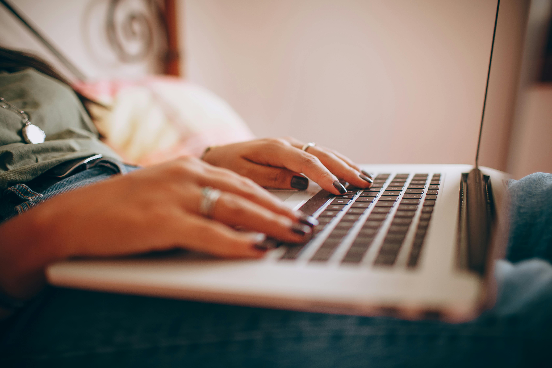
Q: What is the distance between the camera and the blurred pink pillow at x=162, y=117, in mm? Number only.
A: 801
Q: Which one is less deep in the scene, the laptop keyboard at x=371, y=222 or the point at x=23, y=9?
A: laptop keyboard at x=371, y=222
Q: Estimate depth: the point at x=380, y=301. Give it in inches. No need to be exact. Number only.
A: 9
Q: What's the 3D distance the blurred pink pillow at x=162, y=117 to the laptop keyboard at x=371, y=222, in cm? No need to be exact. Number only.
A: 60
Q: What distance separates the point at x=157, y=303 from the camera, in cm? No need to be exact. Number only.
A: 30
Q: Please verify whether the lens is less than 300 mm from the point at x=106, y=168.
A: no
